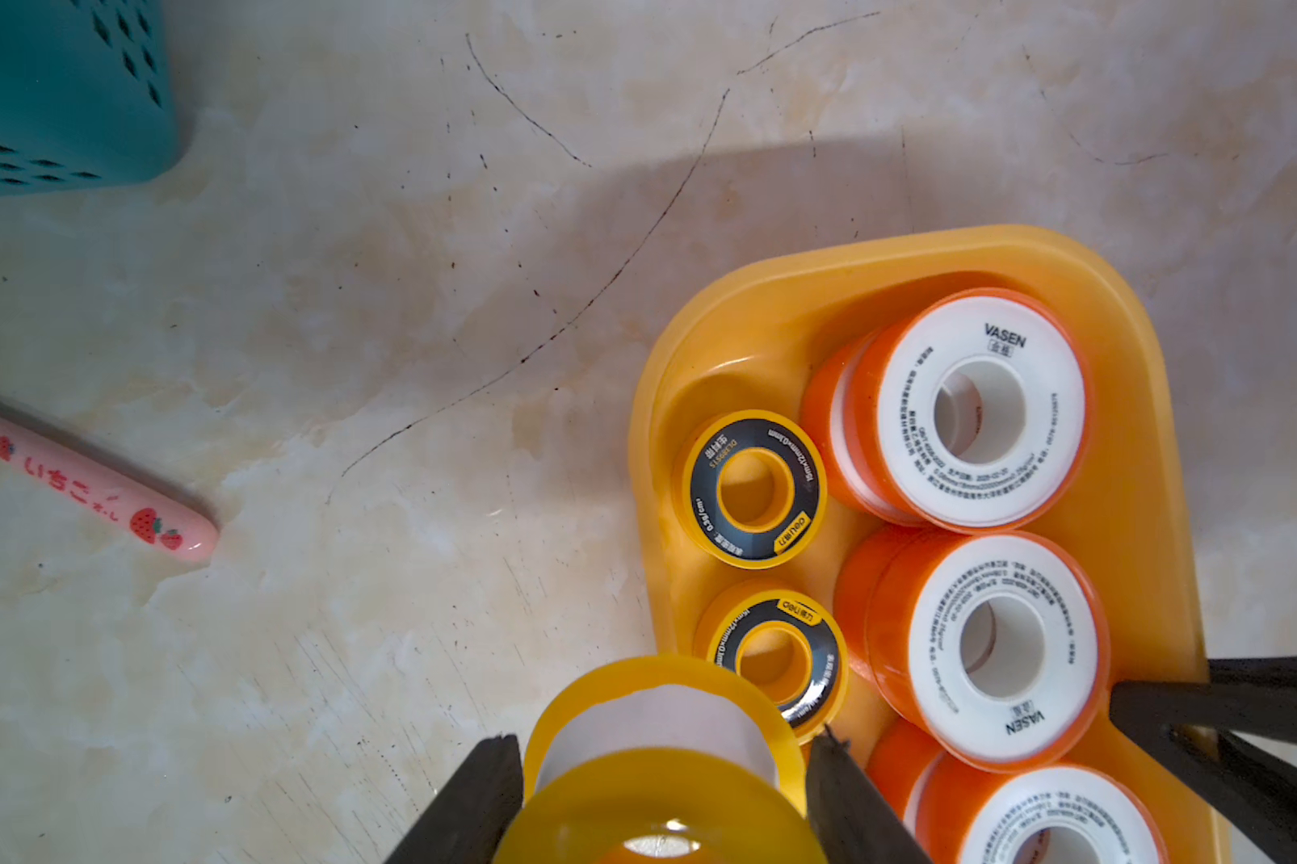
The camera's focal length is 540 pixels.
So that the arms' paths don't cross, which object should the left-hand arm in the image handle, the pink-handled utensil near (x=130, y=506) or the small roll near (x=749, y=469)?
The pink-handled utensil.
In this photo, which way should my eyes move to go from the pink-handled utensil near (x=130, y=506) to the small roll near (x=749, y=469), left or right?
Right.
